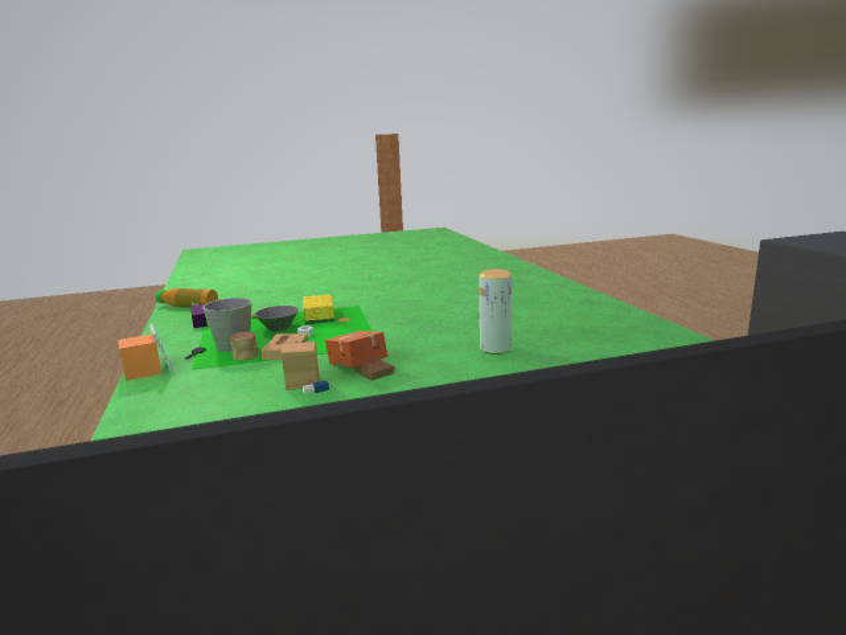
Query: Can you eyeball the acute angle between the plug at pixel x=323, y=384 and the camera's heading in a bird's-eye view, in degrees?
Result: 65 degrees
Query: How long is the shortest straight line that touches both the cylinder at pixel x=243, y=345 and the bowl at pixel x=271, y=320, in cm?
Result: 9.0 centimeters
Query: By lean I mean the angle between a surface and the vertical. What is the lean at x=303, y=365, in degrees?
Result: 0 degrees
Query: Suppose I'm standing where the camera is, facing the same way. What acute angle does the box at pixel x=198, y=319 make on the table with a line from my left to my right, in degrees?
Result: 68 degrees
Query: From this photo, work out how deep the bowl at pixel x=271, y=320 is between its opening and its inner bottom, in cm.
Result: 2.8 centimeters
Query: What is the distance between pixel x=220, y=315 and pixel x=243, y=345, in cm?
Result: 7.2 centimeters
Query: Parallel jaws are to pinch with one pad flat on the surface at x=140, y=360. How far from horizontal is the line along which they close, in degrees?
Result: 0 degrees
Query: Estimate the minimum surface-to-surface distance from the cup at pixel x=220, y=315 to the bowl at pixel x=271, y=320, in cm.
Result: 3.7 centimeters
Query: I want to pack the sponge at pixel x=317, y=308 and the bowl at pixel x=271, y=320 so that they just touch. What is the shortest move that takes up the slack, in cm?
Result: 1.0 centimeters
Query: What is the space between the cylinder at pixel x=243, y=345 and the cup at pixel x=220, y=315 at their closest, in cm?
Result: 1.1 centimeters
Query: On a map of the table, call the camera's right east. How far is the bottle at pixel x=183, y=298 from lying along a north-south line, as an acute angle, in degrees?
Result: 73 degrees
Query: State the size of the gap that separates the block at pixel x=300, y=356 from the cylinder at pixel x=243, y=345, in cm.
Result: 12.2 centimeters
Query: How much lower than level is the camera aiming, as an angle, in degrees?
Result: 17 degrees
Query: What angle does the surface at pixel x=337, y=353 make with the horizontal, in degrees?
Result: 90 degrees
